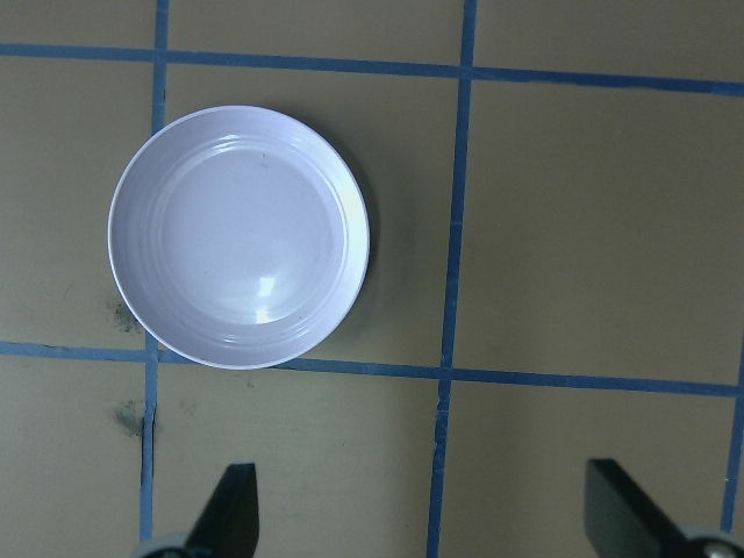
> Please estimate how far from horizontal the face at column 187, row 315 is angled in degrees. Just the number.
27
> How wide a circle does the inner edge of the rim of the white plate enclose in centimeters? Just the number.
19
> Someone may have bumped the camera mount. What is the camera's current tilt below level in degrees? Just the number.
86
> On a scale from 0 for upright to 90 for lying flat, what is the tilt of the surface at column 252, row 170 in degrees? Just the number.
87
